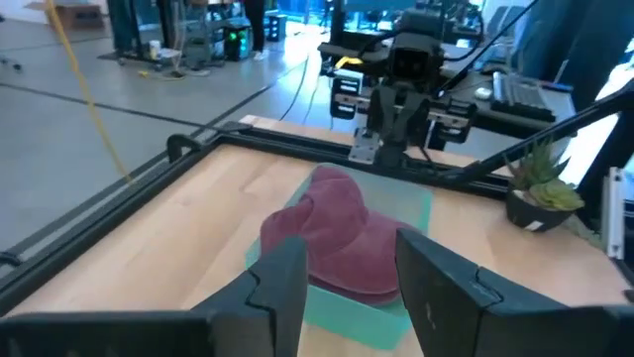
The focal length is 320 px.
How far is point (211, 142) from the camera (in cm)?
66.6
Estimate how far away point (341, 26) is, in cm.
103.5
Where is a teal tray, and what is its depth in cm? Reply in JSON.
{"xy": [372, 325], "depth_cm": 31.7}
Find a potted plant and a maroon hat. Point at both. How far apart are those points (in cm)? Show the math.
Potted plant: pixel (545, 199), depth ≈ 51.2 cm
Maroon hat: pixel (349, 233), depth ≈ 37.9 cm
Offset in the image plane ≈ 33.0 cm
Depth offset = 51.2 - 37.9 = 13.3 cm
Distance = √(offset in the image plane² + depth offset²) = √(33.0² + 13.3²) = 35.6 cm
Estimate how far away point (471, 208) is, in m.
0.586
